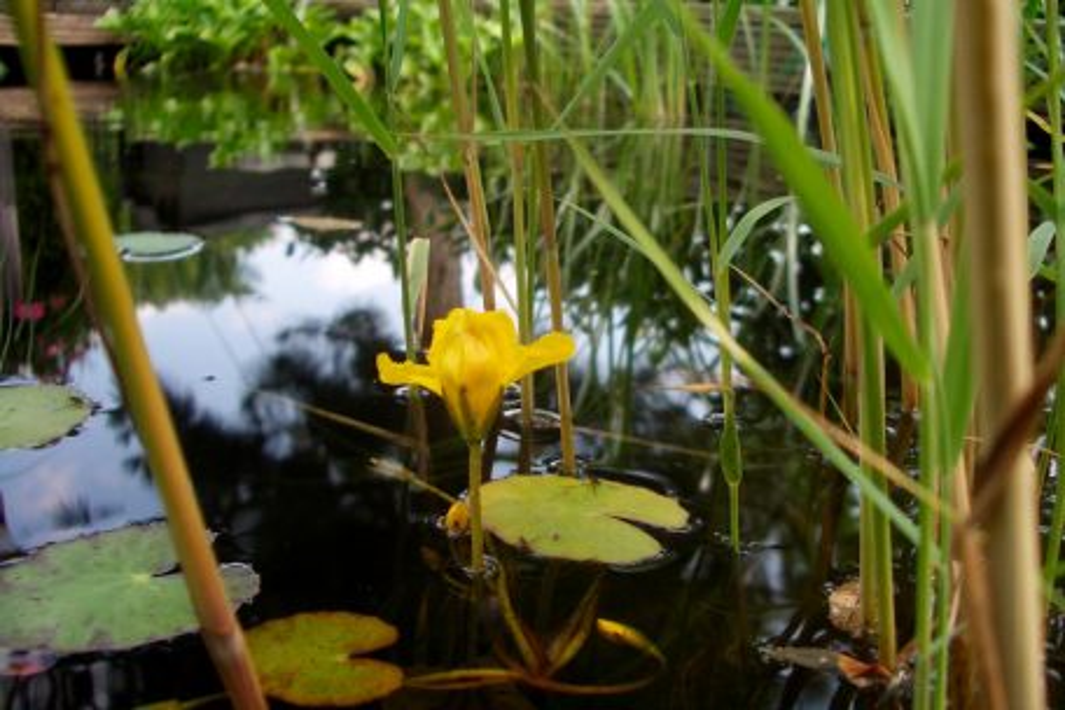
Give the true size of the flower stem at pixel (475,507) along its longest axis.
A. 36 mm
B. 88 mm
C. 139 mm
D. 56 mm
A.
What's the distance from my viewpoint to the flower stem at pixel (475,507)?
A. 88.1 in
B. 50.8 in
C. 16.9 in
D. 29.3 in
C.
